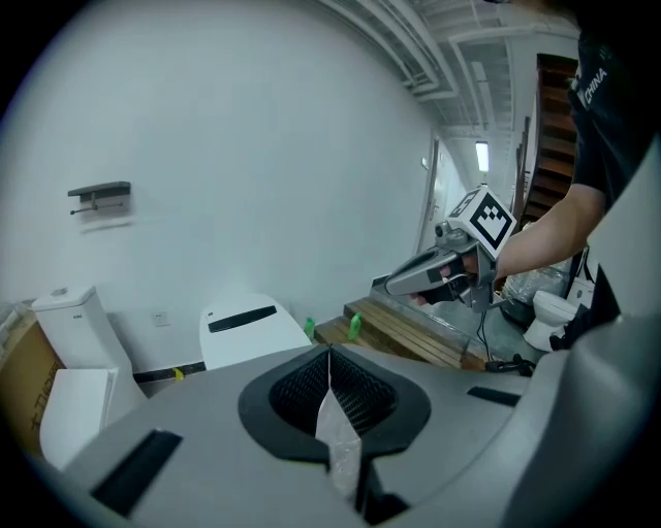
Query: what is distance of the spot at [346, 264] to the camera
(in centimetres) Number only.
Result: 123.5
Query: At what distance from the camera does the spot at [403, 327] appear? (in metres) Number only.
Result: 1.151
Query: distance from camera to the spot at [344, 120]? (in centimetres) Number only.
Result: 81.2
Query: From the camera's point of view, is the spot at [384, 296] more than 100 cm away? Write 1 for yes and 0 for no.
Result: 1
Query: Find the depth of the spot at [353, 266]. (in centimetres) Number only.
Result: 129.7
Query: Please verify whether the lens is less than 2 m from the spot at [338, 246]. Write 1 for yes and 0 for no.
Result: 1
